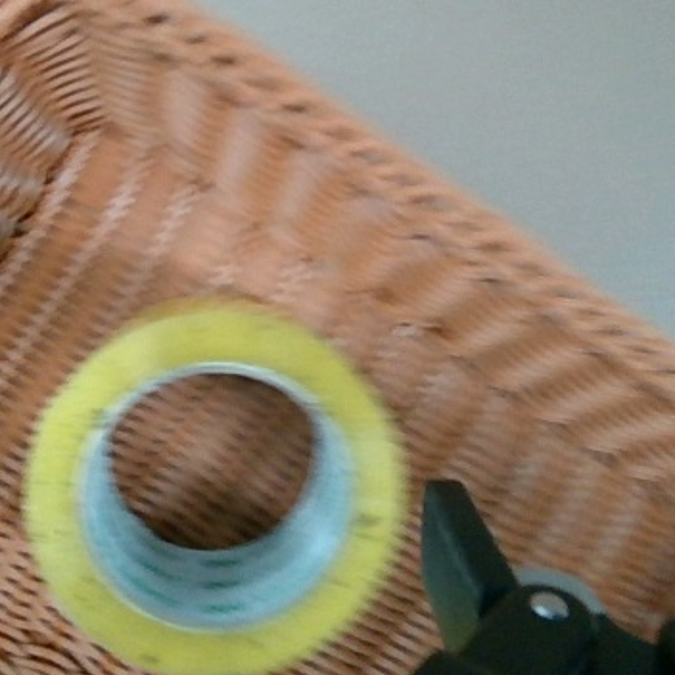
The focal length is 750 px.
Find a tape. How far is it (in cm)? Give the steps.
Pixel: (52, 488)
Edge pixels: (81, 627), (346, 363)
Apparent size = sqrt((346 - 81)^2 + (627 - 363)^2) = 374 px
True size ≈ 11.1 cm
Depth = focal length * true size / apparent size = 750 * 11.1 / 374 = 22.3 cm
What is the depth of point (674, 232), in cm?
28.9
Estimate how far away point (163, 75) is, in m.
0.229
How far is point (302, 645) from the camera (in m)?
0.223
